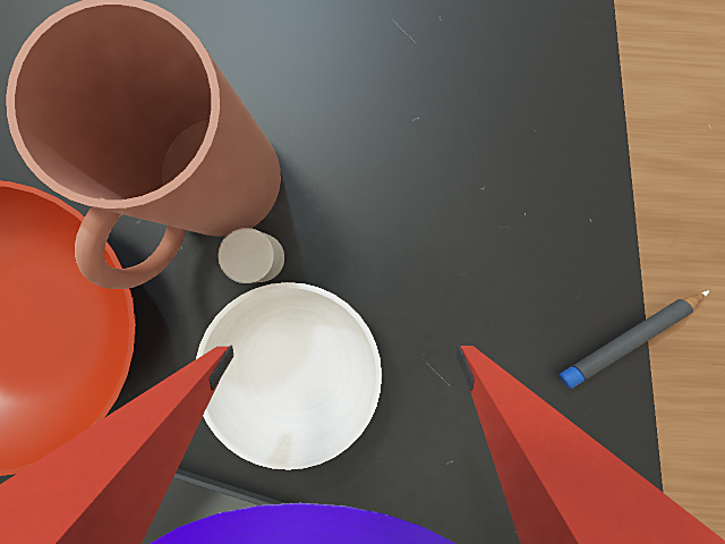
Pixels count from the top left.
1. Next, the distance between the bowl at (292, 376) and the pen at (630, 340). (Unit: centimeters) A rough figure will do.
21 centimeters
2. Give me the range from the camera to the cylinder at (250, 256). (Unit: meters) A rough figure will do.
0.21 meters
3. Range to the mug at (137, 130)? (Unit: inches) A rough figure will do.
8 inches
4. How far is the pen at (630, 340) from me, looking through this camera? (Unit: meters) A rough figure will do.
0.23 meters
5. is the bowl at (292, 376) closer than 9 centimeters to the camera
No
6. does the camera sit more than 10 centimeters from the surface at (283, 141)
Yes
